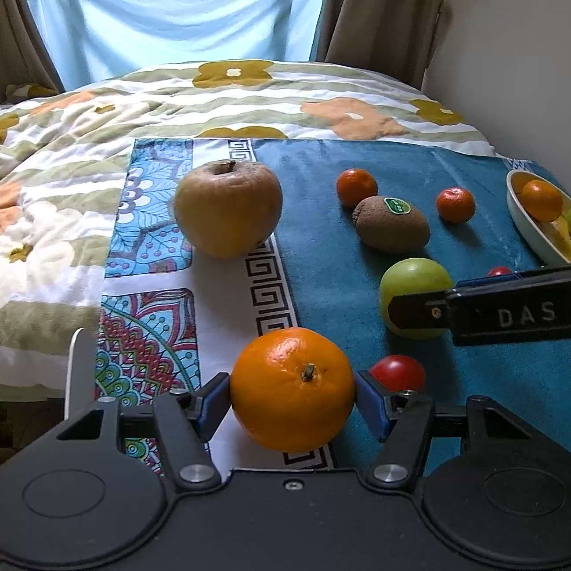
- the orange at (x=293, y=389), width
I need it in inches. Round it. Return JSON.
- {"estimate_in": 2}
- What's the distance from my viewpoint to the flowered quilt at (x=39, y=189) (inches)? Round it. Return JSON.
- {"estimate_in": 21}
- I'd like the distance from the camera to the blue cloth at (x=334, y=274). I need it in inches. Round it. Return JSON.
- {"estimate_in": 9}
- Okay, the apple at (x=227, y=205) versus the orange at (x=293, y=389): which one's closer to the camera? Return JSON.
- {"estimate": "orange"}
